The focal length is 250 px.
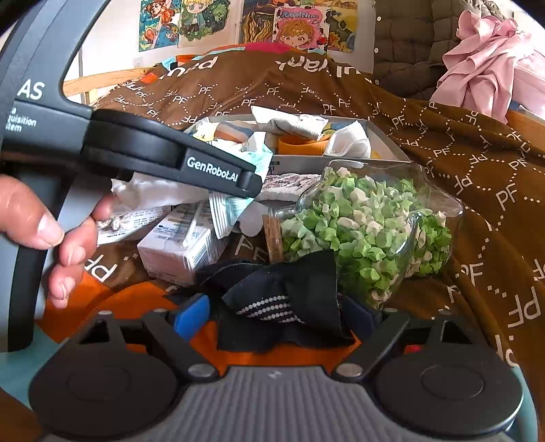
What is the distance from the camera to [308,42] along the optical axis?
88.8 cm

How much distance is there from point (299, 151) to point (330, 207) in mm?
139

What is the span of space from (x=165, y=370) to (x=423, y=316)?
171 millimetres

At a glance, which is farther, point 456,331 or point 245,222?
point 245,222

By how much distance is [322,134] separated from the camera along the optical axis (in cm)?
30.7

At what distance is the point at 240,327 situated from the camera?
153 mm

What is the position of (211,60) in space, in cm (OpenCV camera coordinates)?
(-20.4, -55.7, 63.5)

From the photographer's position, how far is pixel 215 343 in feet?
0.489

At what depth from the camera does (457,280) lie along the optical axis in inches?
6.79

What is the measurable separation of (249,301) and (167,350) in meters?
0.095

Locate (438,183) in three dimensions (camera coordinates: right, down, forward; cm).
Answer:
(23.5, -7.8, 30.6)

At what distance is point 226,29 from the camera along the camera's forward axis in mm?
873

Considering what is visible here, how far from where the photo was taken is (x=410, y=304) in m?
0.166

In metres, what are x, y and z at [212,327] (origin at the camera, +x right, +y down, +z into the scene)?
(-0.043, 0.061, 0.158)

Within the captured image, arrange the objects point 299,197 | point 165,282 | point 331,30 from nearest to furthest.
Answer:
point 165,282
point 299,197
point 331,30

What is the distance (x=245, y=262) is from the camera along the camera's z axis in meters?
0.174

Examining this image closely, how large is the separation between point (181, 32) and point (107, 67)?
517 millimetres

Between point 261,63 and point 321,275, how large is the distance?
70.2 centimetres

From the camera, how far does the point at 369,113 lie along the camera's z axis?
20.37 inches

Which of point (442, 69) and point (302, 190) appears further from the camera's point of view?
point (442, 69)

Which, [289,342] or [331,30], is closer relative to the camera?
[289,342]

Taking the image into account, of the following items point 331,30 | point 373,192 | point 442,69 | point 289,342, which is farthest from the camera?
point 331,30

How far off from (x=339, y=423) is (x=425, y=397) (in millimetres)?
21
